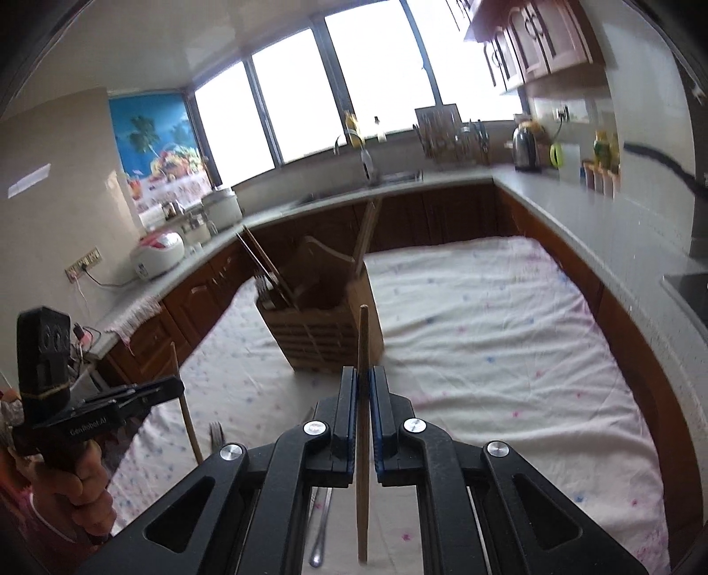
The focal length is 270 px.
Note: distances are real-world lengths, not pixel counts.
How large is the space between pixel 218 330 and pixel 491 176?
119.5 centimetres

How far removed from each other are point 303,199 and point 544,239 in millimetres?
1443

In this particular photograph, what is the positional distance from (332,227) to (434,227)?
50.2 centimetres

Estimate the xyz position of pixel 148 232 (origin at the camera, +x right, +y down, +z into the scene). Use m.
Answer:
(-1.315, -0.439, 1.277)

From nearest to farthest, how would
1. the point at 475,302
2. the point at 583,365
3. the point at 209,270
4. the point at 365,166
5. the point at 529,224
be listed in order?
the point at 583,365
the point at 475,302
the point at 529,224
the point at 209,270
the point at 365,166

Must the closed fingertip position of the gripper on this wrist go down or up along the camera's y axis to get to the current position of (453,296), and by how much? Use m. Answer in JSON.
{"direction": "up", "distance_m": 0.047}

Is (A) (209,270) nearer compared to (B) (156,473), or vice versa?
(B) (156,473)

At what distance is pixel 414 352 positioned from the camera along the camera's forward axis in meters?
0.366

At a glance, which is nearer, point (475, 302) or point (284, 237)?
point (475, 302)

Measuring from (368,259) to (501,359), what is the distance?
0.390 m

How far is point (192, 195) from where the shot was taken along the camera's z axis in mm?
1736

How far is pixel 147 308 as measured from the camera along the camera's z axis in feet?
2.758

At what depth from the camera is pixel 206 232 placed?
1.434m

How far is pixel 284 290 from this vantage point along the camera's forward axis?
36.0 cm

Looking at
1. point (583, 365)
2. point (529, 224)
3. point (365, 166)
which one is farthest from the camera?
point (365, 166)

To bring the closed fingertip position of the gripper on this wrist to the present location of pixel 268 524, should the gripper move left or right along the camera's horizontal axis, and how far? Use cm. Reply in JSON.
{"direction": "left", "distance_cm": 1.9}

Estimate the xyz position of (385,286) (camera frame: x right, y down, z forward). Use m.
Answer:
(0.052, -0.031, 0.531)

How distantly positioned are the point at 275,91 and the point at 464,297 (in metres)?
2.036

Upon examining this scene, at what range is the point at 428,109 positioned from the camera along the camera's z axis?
3.978 ft

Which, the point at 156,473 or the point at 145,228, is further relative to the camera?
the point at 145,228

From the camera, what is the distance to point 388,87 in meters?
1.361

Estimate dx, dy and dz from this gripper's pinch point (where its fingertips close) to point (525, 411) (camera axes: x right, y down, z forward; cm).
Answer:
(17.7, 8.0, 10.7)

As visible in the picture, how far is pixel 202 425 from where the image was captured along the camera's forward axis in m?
0.337

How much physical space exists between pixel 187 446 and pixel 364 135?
1841 mm

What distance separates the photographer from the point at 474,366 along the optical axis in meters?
0.313

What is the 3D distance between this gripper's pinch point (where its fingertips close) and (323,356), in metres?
0.239

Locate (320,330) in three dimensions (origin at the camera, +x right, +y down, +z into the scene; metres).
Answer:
(-0.047, 0.033, 0.329)
